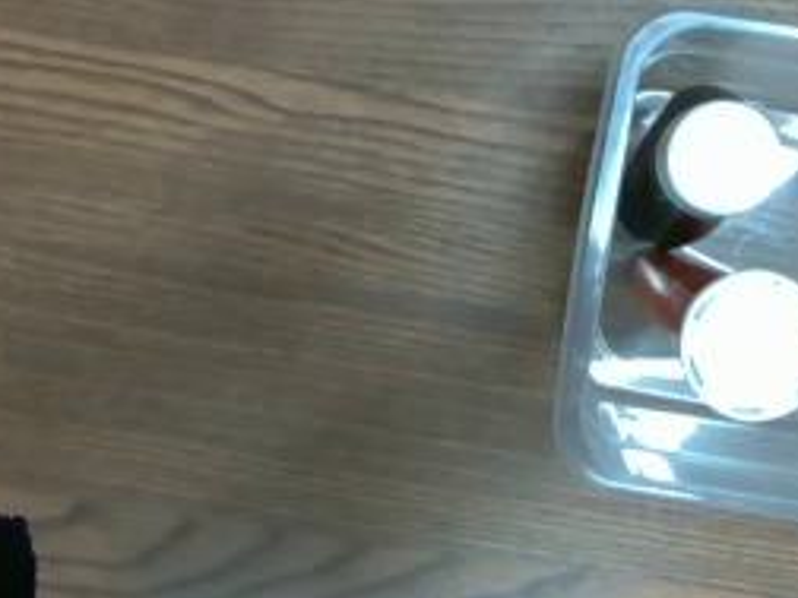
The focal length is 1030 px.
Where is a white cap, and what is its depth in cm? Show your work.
Pixel: (752, 336)
Endpoints: (755, 270), (755, 419)
Size in the image = 419 − 270 = 149 px
True size ≈ 3.4 cm
Depth = focal length × true size / size in the image = 1030 × 3.4 / 149 = 23.5 cm
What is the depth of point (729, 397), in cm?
23.6
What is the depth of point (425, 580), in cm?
37.3
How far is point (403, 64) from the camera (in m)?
0.369
